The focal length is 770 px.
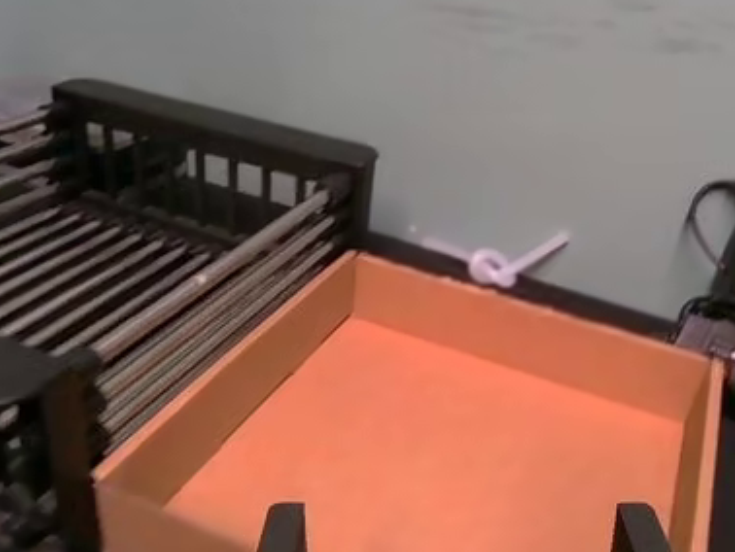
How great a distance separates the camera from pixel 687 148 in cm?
41.6

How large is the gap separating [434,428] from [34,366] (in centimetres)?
18.3

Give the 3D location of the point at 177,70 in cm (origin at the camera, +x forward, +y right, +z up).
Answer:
(57.8, -13.8, 15.0)

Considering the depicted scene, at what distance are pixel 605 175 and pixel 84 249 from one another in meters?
0.31

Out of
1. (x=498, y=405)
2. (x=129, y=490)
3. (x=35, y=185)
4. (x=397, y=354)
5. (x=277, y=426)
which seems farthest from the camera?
(x=35, y=185)

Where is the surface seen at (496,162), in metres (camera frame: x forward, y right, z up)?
(0.478, 0.081, 0.071)

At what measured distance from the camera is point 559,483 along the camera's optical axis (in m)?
0.33

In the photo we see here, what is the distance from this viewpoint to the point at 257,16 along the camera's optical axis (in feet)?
1.72

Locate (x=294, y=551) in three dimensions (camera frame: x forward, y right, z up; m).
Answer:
(0.166, -0.016, -0.060)

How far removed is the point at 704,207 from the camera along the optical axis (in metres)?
0.42

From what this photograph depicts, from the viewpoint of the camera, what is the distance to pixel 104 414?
0.28 meters

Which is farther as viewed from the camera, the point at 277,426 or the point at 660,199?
the point at 660,199

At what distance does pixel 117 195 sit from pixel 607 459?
0.34m

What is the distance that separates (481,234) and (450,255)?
2.6 cm

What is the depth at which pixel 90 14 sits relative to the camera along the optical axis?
60.0 centimetres

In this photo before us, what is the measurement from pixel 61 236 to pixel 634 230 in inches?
13.70

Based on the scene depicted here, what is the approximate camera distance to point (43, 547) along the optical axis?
28.1cm

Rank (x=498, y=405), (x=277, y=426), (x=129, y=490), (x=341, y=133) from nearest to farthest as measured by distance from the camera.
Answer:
(x=129, y=490) → (x=277, y=426) → (x=498, y=405) → (x=341, y=133)

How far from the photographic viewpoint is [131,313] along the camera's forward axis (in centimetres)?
40.6

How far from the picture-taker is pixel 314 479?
12.68 inches

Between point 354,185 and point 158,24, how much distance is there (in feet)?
0.82

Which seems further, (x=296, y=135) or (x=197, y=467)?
(x=296, y=135)

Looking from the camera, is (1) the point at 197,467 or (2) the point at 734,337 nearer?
(1) the point at 197,467
